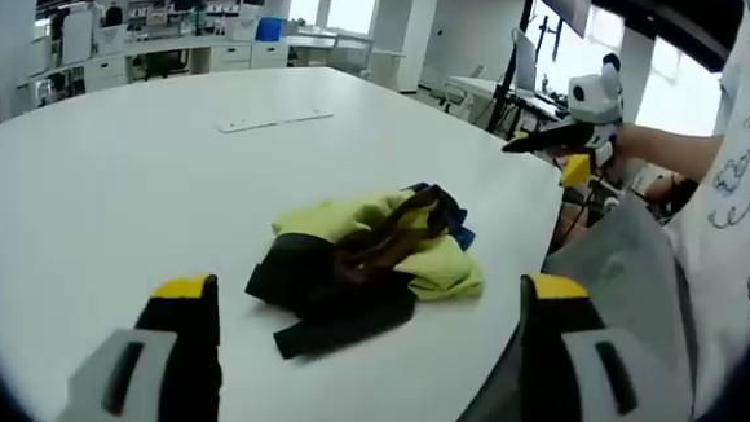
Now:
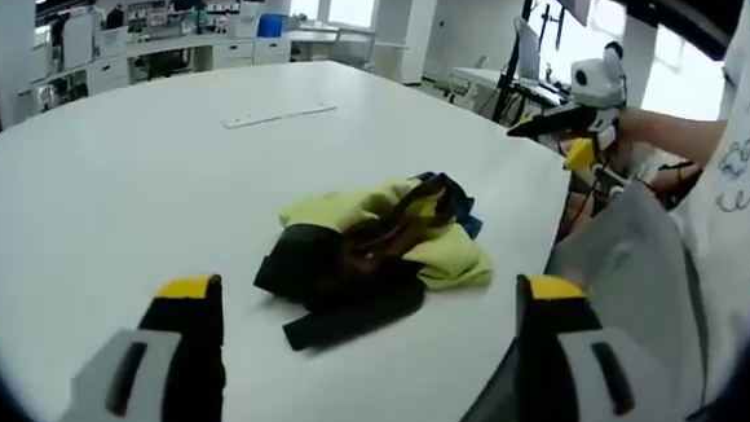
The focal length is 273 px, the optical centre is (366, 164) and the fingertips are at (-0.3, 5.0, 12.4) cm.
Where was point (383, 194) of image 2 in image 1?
[376, 206]
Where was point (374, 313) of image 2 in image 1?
[367, 323]
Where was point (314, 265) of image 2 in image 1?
[306, 274]
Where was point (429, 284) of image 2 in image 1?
[420, 295]
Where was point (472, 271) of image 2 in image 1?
[464, 282]
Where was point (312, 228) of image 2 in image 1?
[304, 237]
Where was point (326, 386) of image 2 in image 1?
[317, 393]
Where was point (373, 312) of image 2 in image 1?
[365, 322]
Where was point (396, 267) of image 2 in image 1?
[387, 278]
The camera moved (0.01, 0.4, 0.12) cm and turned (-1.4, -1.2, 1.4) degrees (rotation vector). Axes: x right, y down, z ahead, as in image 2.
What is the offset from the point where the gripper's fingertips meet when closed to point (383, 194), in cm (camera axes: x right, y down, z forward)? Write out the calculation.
Match in image 1: (376, 206)
Lens distortion: small
Corrected for the turn = (376, 206) rotated by (1.4, 1.2, -1.4) degrees = (383, 199)
Parallax in y = 199 - 194 = 5 px, too small to triangulate
Estimated depth ≈ 27.6 cm
Right of the camera = (x - centre x) × depth / focal length = (383 - 366) × 27.6 / 273 = 1.7 cm
Down from the camera = (y - centre y) × depth / focal length = (194 - 164) × 27.6 / 273 = 3.0 cm
From the fingertips = (right, down, depth) - fingertips = (1.7, 3.0, 27.6) - (-0.3, 5.0, 12.4) = (2.0, -2.0, 15.2) cm
Would the fingertips close on that exact spot? no
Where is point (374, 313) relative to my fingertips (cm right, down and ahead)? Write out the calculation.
Match in image 1: (367, 323)
Lens distortion: too large to triangulate
Estimated depth ≈ 22.1 cm
Right of the camera ≈ 0.7 cm
Down from the camera ≈ 13.6 cm
From the fingertips = (right, down, depth) - fingertips = (0.7, 13.6, 22.1) - (-0.3, 5.0, 12.4) = (1.0, 8.6, 9.7) cm
Would the fingertips close on that exact spot? no
